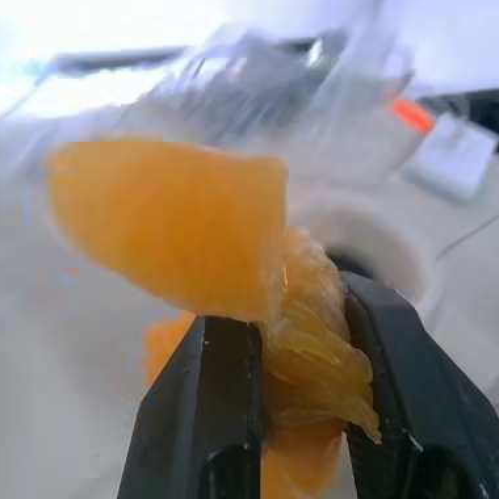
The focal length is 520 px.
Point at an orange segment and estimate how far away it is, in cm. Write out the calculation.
Position in the image: (184, 219)
Opposite edges: (153, 293), (178, 145)
Size in the image = √((178 − 153)² + (293 − 145)²) = 150 px
True size ≈ 2.1 cm
Depth = focal length × true size / size in the image = 520 × 2.1 / 150 = 7.3 cm
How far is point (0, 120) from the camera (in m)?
0.451
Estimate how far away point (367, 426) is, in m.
0.067
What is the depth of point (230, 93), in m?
0.602
